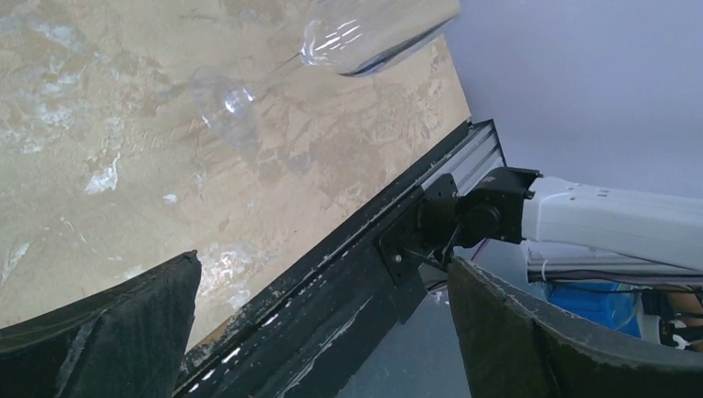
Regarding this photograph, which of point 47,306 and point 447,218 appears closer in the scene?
point 47,306

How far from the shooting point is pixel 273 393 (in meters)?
0.35

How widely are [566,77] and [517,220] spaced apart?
0.34 meters

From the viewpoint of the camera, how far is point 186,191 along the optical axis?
0.32 meters

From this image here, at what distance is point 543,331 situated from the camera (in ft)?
0.27

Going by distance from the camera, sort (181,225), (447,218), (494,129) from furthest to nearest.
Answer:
1. (494,129)
2. (447,218)
3. (181,225)

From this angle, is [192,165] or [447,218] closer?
[192,165]

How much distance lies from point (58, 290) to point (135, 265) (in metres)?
0.05

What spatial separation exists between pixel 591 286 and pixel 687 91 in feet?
1.20

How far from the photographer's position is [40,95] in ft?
0.84

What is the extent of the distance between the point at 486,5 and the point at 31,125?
25.21 inches

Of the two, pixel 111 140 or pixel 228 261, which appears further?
pixel 228 261

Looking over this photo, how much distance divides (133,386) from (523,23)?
70.4 cm

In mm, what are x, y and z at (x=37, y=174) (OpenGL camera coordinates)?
(-198, 15, -250)

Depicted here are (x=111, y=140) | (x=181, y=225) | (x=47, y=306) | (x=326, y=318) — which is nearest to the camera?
(x=47, y=306)

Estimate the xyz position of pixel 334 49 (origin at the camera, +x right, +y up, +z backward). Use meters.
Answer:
(-0.011, 0.096, -0.260)

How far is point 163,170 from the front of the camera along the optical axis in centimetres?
30.8

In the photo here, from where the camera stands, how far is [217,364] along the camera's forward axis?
324 mm

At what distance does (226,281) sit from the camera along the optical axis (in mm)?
335

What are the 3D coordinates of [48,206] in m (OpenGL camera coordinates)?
(-0.193, -0.005, -0.252)

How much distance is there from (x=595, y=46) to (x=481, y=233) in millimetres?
370

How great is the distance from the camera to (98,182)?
0.27 meters

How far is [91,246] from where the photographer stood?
10.52 inches
